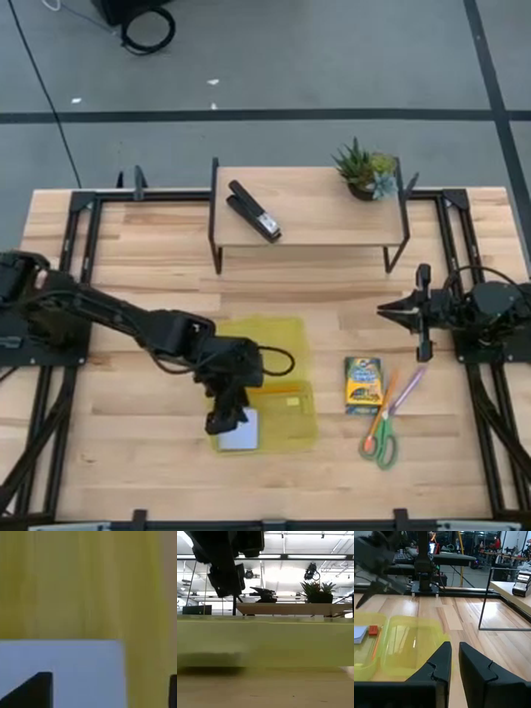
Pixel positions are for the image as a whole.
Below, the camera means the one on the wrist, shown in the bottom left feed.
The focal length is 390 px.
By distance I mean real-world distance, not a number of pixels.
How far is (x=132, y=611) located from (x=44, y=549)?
2.42 inches

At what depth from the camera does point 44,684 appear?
0.10 m

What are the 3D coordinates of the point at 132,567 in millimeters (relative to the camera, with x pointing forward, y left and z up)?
(233, -26, 31)

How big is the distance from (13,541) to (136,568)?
77 millimetres

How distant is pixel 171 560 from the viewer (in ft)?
0.83

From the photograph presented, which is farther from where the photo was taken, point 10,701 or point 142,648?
point 142,648

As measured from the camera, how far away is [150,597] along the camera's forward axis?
23.6cm

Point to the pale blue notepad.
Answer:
[53, 707]

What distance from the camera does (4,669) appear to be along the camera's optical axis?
0.570ft

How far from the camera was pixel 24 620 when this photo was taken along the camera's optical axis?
19.8cm

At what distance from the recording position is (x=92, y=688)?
19.4 centimetres

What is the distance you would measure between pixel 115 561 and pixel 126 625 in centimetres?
3.8

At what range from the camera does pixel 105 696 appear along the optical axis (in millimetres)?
197

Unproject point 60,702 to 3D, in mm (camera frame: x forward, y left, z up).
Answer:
(185, 14, -40)

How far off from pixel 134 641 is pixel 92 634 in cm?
2.5

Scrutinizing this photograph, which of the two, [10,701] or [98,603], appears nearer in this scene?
[10,701]

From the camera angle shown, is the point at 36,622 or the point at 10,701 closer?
the point at 10,701

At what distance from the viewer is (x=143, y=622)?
229 mm
